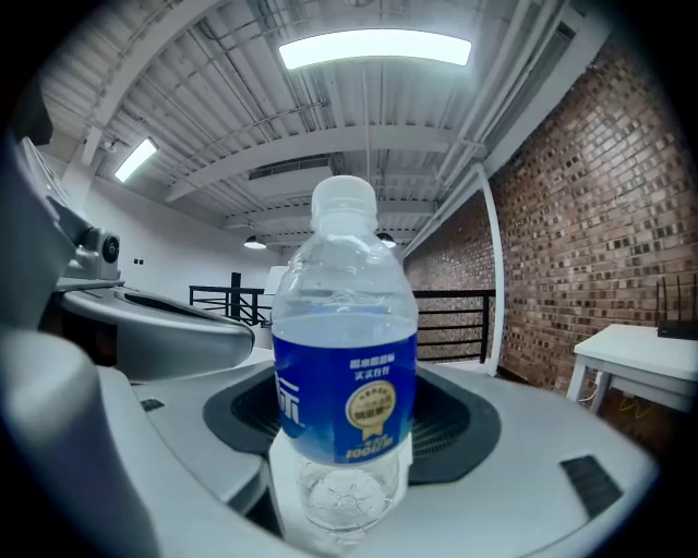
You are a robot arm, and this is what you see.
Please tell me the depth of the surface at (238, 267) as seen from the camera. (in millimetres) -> Approximately 4189 mm.
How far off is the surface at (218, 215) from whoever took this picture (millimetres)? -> Approximately 3322 mm.
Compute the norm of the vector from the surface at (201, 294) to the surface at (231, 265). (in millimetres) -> Approximately 1273 mm.
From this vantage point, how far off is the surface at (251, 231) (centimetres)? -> Approximately 455.8 cm.
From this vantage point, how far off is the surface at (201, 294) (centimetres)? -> Approximately 289.3 cm.
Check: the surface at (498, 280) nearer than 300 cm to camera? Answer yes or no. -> Yes.
